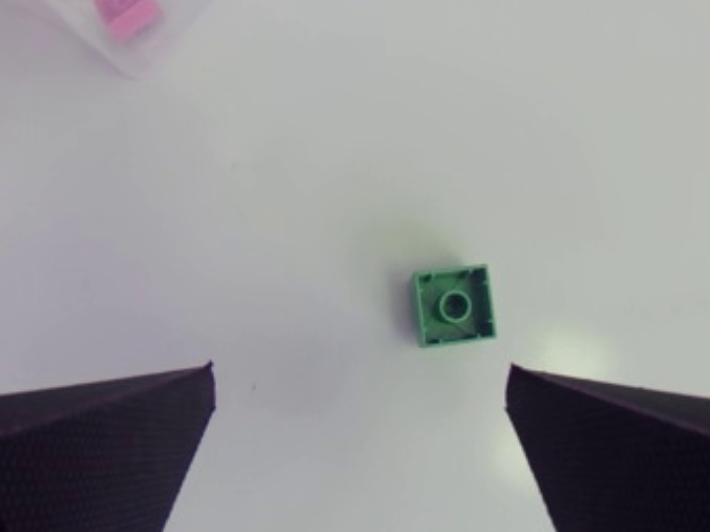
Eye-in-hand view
1. Point to a pink brick, then give the depth in millimeters.
(126, 3), 220 mm
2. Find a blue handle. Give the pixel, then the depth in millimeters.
This image doesn't seem to have a blue handle in it.
3. Is point (646, 359) nearer the camera than point (614, 518), or is it the reverse?
I'd say point (614, 518).
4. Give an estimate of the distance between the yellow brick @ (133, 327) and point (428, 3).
No yellow brick in view, so I can't say.
5. distance from camera to point (344, 13)?
The depth is 242 mm.
6. How far is the green square brick from me, looking through this camera?
201 mm, roughly.
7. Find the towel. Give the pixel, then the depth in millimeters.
The camera can't see the towel from here.
